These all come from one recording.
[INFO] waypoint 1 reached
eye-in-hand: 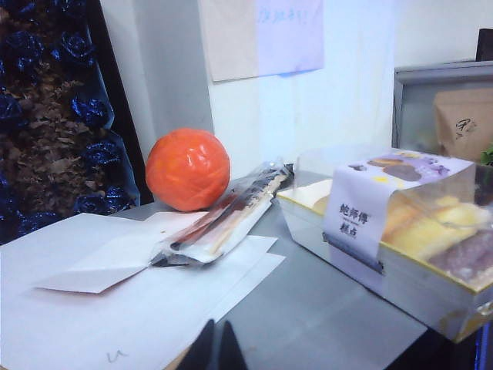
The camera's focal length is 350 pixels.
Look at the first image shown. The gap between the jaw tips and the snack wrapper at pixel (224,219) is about 185 mm.
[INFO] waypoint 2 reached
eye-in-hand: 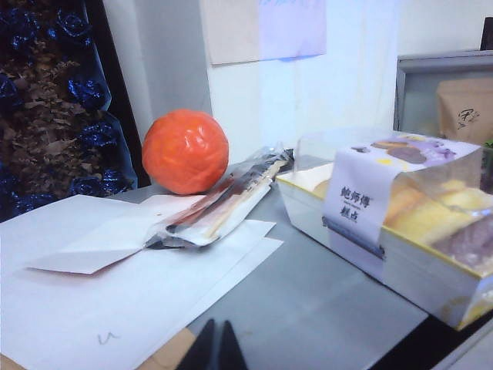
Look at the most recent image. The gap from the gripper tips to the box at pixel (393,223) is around 100 mm.
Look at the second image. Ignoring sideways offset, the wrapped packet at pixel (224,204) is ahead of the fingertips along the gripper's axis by 165 mm.
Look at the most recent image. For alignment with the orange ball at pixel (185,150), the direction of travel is left.
